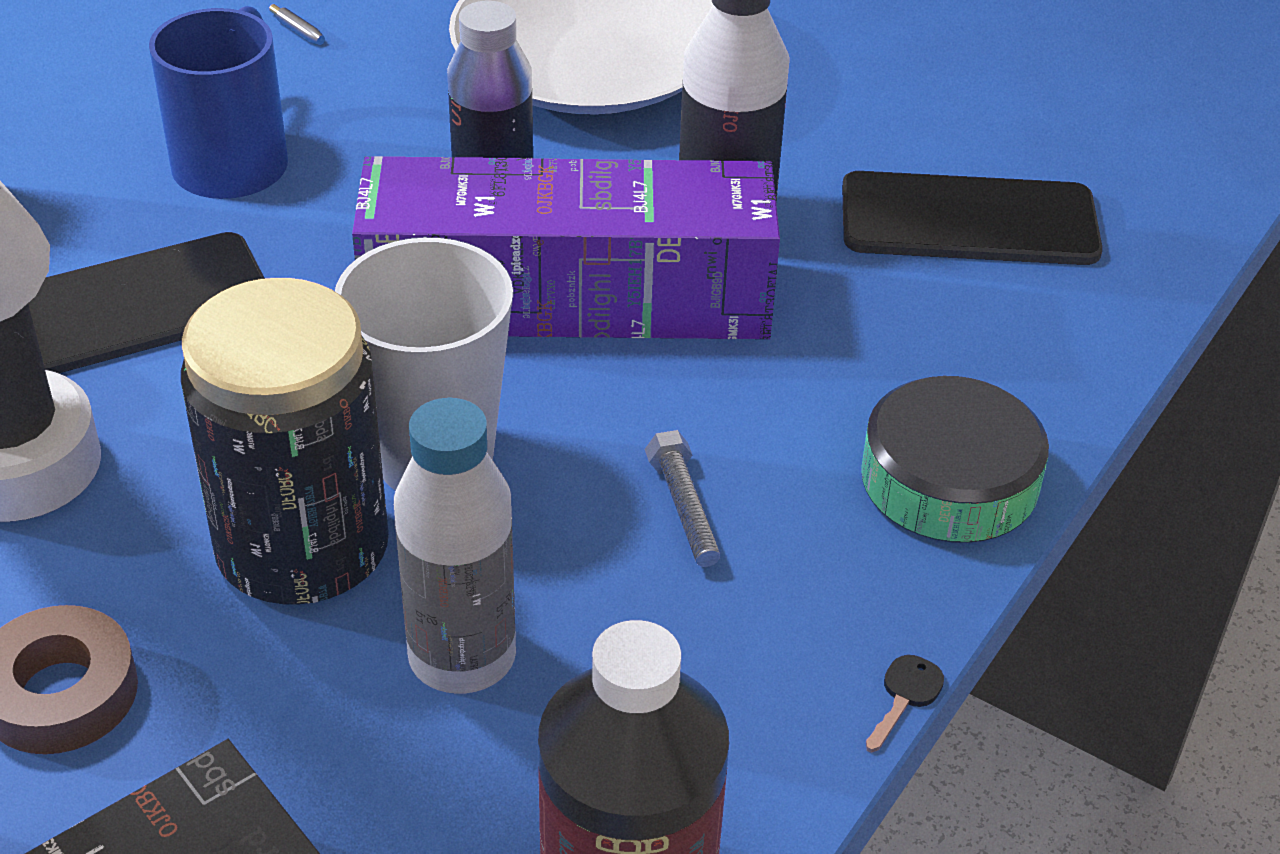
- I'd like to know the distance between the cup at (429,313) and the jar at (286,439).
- 14.4 cm
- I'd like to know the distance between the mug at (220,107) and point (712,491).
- 34.8 cm
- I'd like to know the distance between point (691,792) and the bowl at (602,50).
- 63.0 cm
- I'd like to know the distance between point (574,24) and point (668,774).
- 65.9 cm
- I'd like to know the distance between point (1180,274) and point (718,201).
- 26.7 cm
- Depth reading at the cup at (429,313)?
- 90.0 cm
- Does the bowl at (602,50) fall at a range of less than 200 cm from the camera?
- yes
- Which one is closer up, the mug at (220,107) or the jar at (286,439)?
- the jar
